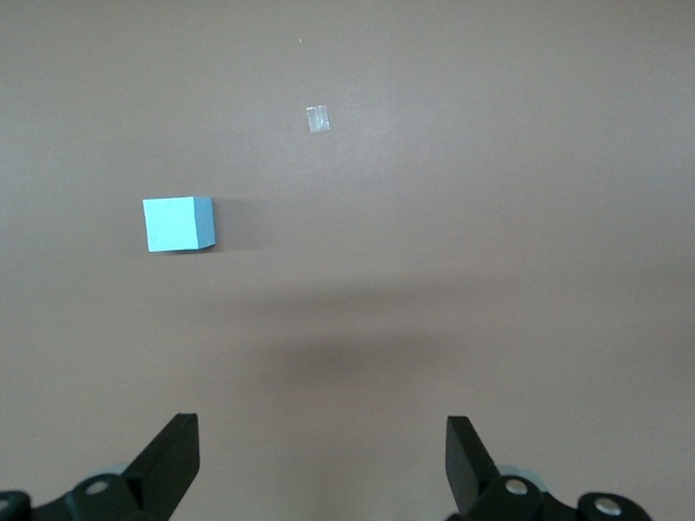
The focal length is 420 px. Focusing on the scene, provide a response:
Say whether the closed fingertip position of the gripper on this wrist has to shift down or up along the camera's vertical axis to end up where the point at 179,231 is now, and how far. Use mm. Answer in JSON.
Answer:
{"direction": "up", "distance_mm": 101}

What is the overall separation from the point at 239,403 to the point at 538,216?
47.0cm

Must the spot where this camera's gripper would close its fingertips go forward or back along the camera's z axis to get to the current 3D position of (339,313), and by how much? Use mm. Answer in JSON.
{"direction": "forward", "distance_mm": 395}

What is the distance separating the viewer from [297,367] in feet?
1.874

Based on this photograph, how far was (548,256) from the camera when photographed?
0.546 meters

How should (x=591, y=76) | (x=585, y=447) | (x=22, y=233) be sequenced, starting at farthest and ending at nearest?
(x=585, y=447)
(x=22, y=233)
(x=591, y=76)

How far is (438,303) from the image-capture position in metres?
0.556

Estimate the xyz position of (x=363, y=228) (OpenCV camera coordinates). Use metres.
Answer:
(0.016, -0.047, 0.541)

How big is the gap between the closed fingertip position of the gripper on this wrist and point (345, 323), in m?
0.397

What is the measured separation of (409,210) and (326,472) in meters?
0.387

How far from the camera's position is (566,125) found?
20.43 inches

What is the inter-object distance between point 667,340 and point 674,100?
31.0cm

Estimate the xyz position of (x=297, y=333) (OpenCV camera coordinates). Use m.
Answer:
(-0.072, 0.092, 0.564)

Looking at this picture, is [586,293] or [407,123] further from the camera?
[586,293]

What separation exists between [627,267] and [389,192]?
1.076 ft

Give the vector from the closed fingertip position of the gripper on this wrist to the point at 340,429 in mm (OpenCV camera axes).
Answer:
(-4, 167, 422)

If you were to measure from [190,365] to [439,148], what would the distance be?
436 millimetres

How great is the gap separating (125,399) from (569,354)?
613mm

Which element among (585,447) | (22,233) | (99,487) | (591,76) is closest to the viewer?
(99,487)

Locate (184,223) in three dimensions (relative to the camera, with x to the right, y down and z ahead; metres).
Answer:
(-0.191, -0.048, 0.480)

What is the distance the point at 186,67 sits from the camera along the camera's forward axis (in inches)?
20.06

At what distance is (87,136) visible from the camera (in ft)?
1.717

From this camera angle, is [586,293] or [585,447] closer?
[586,293]

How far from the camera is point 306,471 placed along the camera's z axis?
59.7 cm

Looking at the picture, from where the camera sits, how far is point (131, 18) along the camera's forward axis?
19.70 inches

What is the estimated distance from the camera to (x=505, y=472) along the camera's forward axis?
0.593m

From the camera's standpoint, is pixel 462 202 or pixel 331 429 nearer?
pixel 462 202
